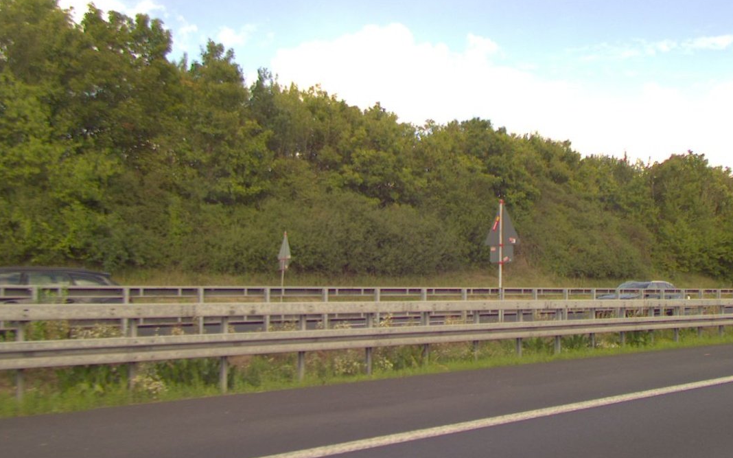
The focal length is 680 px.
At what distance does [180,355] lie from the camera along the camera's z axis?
921cm

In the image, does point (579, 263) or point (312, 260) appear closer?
point (312, 260)

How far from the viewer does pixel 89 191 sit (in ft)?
95.0

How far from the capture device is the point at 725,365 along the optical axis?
1213 centimetres

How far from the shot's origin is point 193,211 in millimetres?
33670

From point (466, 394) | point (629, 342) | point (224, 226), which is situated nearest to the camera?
point (466, 394)

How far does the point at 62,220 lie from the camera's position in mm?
28604

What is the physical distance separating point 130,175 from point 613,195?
149 feet

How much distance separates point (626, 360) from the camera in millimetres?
12873

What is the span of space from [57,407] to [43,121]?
77.4ft

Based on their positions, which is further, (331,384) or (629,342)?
(629,342)

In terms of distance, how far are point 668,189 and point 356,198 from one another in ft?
135

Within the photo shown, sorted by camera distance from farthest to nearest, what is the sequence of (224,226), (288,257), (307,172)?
(307,172) > (224,226) > (288,257)

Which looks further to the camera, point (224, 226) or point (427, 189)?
point (427, 189)

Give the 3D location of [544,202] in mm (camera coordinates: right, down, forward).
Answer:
(14325, -2028, 54222)

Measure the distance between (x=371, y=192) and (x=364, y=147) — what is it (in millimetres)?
2631

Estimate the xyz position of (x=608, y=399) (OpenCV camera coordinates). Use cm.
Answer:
(316, 213, 859)

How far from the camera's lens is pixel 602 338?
1604cm

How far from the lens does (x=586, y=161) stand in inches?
2557

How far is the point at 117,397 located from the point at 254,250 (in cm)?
2487

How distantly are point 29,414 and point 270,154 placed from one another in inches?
1217

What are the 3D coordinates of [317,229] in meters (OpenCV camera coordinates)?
(-2.49, 0.03, 35.37)

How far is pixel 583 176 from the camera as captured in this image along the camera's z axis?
5944 centimetres
